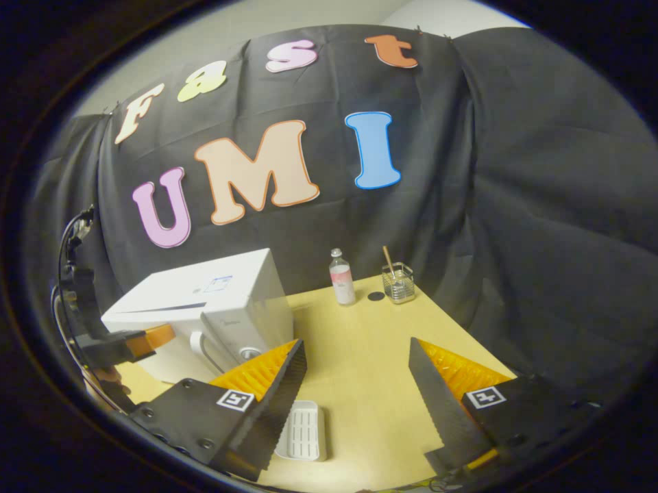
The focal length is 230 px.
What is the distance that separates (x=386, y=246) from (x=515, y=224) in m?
0.488

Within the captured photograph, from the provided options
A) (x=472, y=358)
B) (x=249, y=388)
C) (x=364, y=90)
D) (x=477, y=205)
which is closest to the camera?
(x=249, y=388)

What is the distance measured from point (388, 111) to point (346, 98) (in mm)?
149

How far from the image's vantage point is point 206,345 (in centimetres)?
27.6

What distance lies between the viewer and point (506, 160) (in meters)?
0.514

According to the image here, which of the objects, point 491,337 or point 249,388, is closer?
point 249,388

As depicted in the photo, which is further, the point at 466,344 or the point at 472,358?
the point at 466,344

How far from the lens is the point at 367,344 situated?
467 millimetres

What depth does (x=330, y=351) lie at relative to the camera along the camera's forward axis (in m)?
0.469

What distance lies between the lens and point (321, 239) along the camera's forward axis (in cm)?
72.8

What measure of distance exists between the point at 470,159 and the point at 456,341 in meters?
0.731

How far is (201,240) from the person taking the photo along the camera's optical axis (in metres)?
0.691

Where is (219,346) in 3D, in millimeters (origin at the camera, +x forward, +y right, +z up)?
(291, -185, -180)

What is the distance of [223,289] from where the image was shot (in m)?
0.354

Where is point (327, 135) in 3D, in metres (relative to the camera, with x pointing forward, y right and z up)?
(0.604, -0.016, 0.393)

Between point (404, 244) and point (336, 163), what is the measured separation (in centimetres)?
39.5

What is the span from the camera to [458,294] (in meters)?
0.833

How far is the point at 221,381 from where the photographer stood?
8.0 cm

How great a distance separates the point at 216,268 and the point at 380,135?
647 millimetres

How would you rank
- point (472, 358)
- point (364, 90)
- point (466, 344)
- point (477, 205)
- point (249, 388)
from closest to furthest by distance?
point (249, 388) → point (472, 358) → point (466, 344) → point (364, 90) → point (477, 205)

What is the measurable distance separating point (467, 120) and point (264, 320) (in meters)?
0.985

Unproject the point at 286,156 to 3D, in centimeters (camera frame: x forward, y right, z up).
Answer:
(61.9, -13.7, 31.4)

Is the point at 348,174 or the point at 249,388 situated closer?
the point at 249,388
